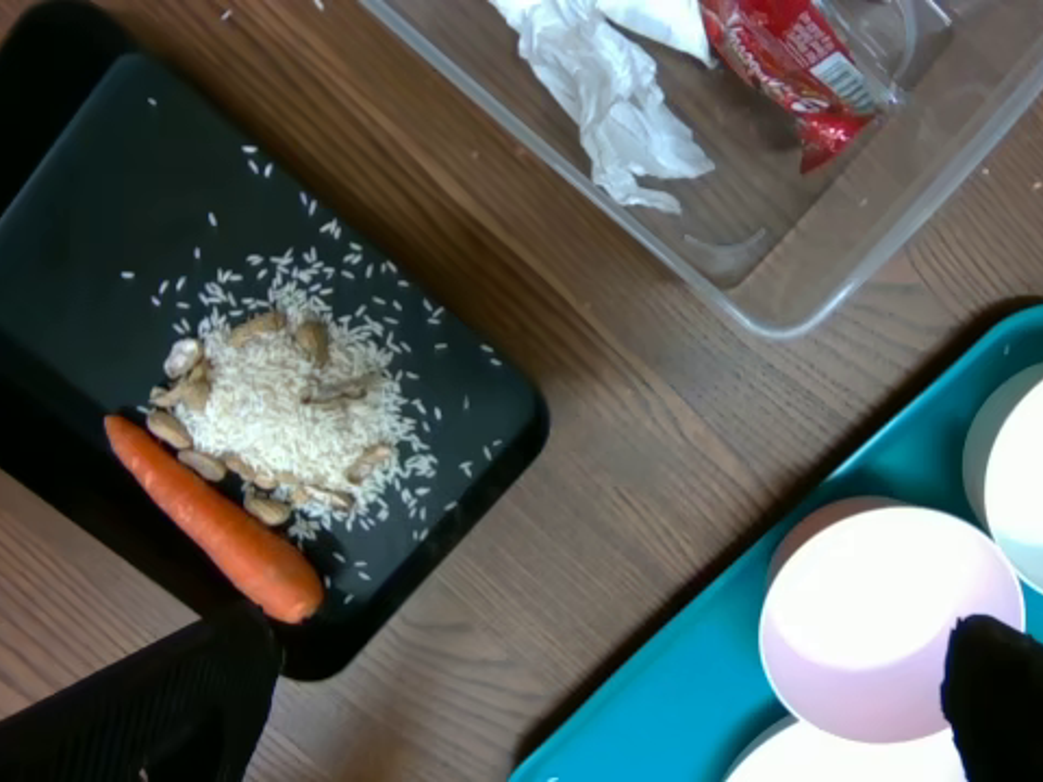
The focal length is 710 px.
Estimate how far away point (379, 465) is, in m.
0.34
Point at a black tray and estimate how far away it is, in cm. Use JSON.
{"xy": [81, 170], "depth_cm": 31.7}
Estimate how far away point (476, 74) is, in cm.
31.6
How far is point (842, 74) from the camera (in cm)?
29.7
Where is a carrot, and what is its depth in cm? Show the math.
Location: (255, 557)
Edge pixels: (113, 415), (311, 613)
Span in the image = √((311 − 113)² + (613 − 415)²) = 280 px
Actual span ≈ 13.3 cm
Depth = focal length × actual span / span in the image = 710 × 13.3 / 280 = 33.7 cm
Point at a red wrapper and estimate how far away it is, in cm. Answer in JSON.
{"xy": [772, 35], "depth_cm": 29.4}
